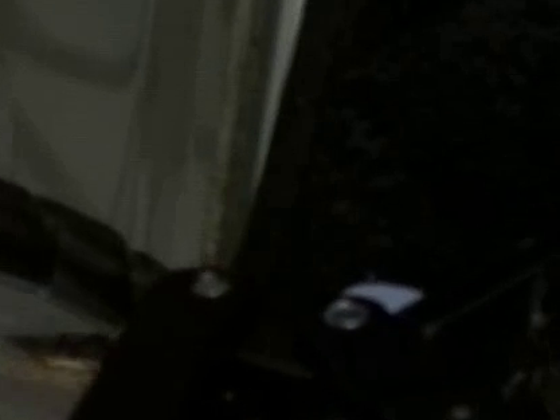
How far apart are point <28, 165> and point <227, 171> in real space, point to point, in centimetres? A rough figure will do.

About 6cm, straight-line.

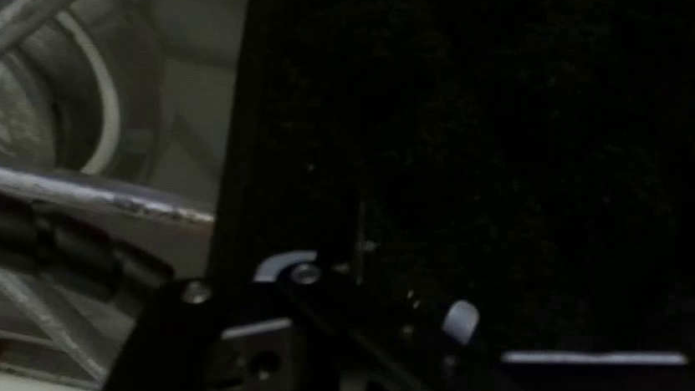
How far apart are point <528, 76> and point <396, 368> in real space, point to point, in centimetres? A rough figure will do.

About 9cm, straight-line.

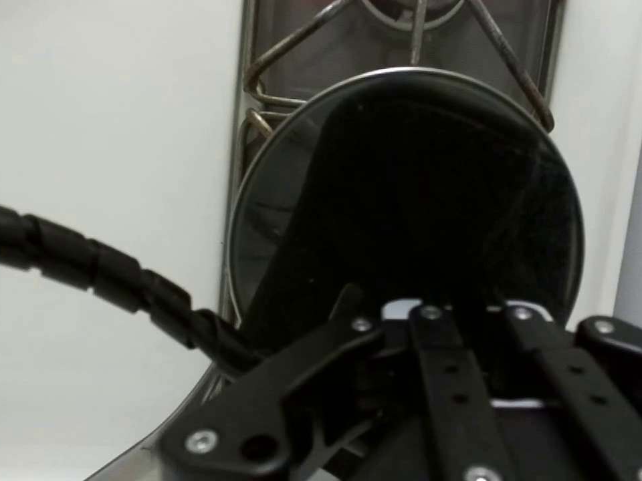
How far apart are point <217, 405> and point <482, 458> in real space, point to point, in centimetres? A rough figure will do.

About 5cm, straight-line.

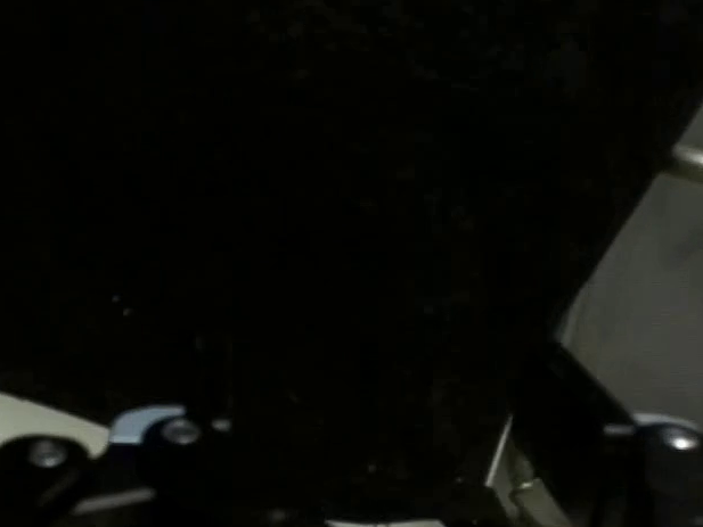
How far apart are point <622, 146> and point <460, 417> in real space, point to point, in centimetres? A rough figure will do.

About 6cm, straight-line.

